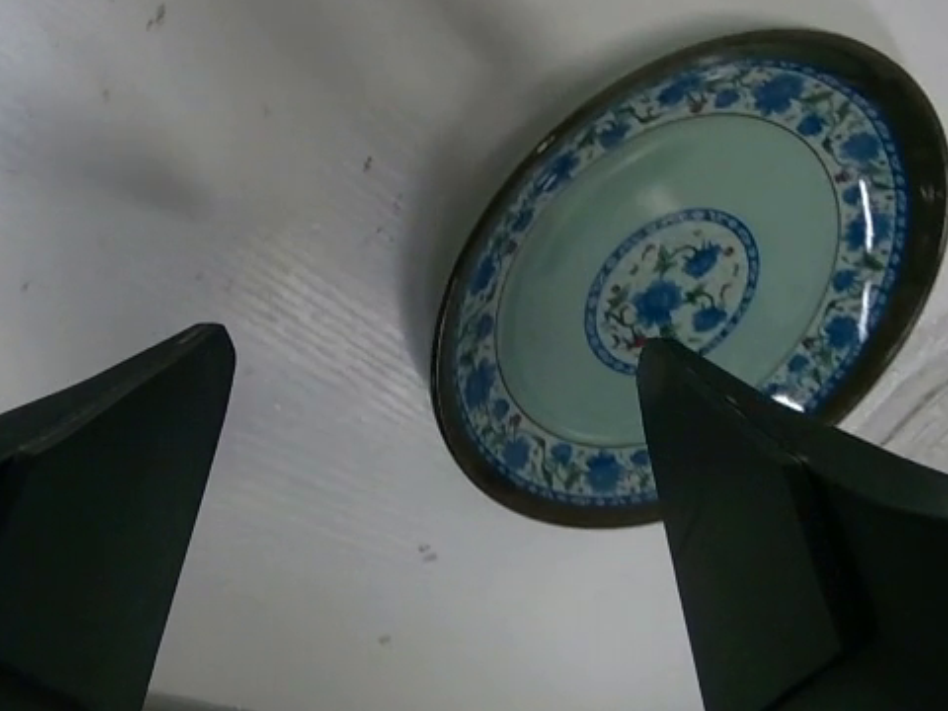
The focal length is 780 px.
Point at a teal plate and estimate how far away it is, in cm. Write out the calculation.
Pixel: (741, 204)
Edges: (438, 409), (942, 133)
Apparent size = sqrt((942 - 438)^2 + (409 - 133)^2) = 575 px
True size ≈ 14.4 cm
Depth = focal length * true size / apparent size = 780 * 14.4 / 575 = 19.5 cm
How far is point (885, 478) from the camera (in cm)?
7.8
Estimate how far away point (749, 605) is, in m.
0.092
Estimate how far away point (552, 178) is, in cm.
17.8
